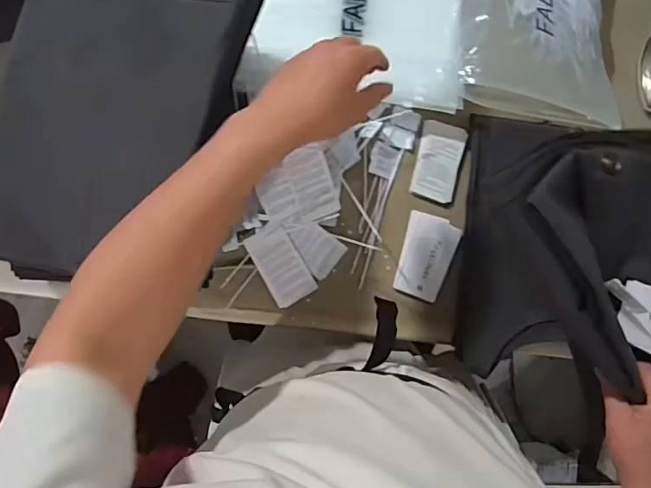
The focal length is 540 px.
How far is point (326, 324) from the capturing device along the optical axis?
2.275ft

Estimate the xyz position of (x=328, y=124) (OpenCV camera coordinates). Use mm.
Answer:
(3, -101, 441)

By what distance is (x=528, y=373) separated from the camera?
1495mm

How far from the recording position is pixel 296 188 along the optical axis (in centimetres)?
65.7

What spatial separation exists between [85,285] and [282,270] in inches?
14.10

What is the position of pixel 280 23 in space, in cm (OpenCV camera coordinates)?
(-5.7, -29.6, 66.9)

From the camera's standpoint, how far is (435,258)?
27.28 inches

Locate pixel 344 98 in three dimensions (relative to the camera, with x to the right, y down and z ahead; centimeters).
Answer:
(1.7, -12.5, 44.6)

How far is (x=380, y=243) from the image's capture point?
27.50 inches

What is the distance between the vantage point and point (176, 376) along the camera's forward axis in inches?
56.22

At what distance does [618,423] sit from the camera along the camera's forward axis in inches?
15.90

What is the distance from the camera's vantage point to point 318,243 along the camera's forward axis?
687 millimetres

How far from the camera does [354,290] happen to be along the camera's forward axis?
0.69 m
